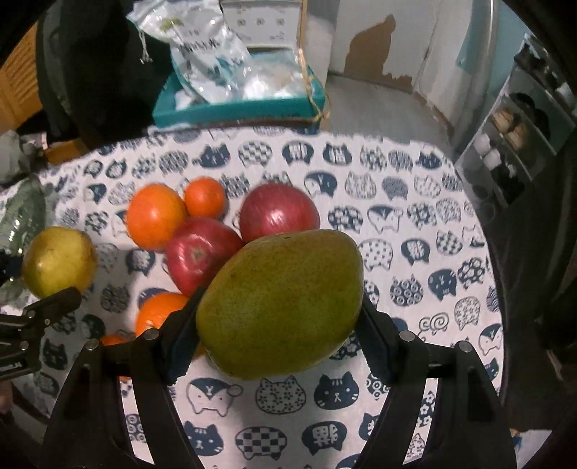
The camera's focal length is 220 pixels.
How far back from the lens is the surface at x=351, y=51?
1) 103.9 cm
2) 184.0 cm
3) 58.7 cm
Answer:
1)
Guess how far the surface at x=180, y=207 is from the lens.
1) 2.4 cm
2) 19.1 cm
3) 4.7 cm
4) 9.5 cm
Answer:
2)
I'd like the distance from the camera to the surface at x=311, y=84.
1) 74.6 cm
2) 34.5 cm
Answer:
2)
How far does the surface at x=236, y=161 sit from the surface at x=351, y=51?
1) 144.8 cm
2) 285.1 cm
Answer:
1)
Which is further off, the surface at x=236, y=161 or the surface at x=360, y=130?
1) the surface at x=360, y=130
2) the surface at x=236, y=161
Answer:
1)
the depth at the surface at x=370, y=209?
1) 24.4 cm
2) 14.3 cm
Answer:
1)
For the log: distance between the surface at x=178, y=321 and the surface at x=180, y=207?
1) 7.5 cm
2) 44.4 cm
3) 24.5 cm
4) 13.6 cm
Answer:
4)
